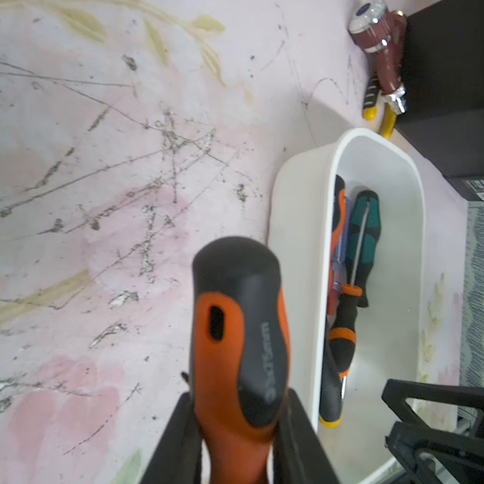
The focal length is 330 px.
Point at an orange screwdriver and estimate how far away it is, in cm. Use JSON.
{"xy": [240, 359], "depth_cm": 7.0}
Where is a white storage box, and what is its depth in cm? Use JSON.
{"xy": [371, 164], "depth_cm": 30.9}
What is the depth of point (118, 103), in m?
0.191
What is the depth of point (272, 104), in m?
0.277
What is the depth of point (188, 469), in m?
0.068
